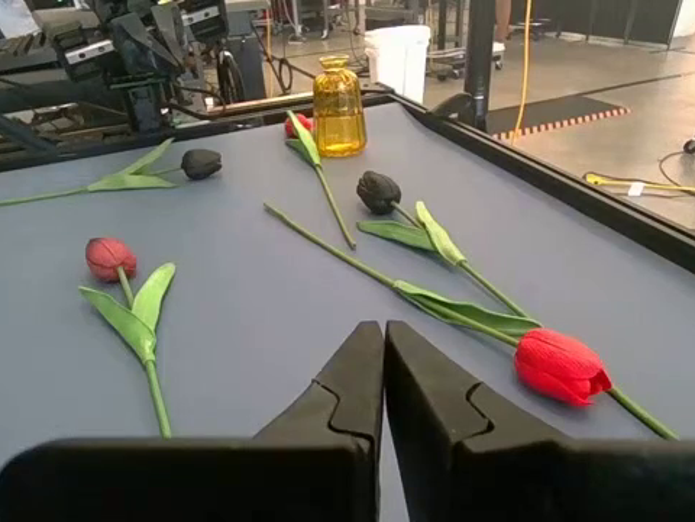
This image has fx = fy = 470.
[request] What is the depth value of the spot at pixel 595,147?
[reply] 2936 mm or so.
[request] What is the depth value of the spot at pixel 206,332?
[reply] 312 mm or so.
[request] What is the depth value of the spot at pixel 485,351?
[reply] 286 mm or so.
